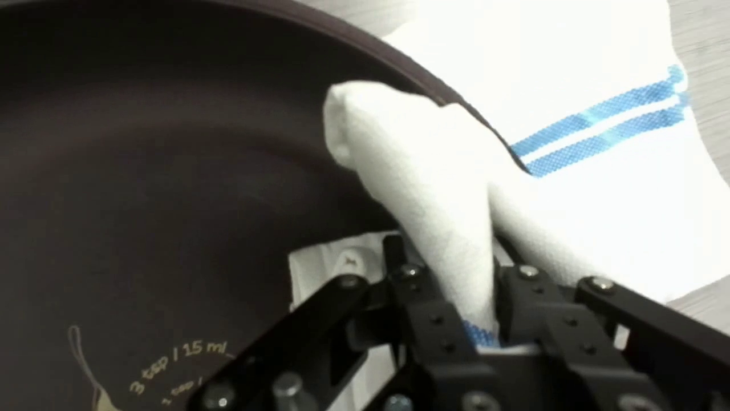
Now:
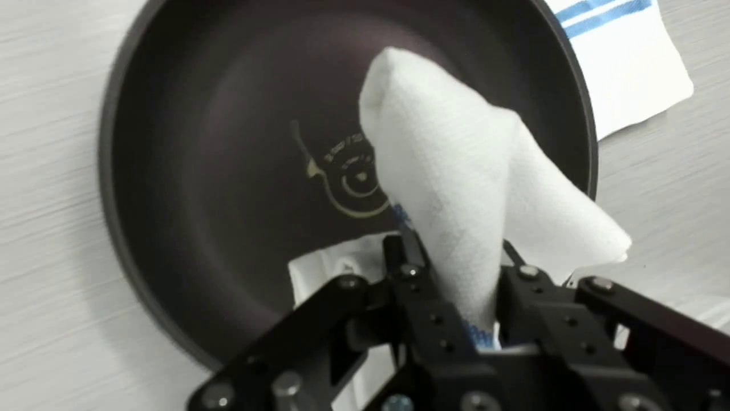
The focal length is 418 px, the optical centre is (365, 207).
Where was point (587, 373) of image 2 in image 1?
on the gripper
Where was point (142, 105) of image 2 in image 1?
out of view
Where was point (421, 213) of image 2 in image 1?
moved
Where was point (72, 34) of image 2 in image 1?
out of view
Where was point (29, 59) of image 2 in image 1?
out of view
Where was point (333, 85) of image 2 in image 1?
[144, 259]
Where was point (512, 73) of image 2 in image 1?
hidden
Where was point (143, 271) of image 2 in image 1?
out of view
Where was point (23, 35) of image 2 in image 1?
out of view
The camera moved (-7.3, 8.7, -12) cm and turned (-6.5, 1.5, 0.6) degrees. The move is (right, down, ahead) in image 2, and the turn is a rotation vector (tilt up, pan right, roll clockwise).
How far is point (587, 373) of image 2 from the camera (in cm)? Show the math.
In image 1: it moves with the camera, so can't triangulate
Depth by eye ~ 8.1 cm
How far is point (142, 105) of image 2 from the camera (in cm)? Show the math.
In image 1: out of view, so can't triangulate
Depth by eye ~ 24.6 cm
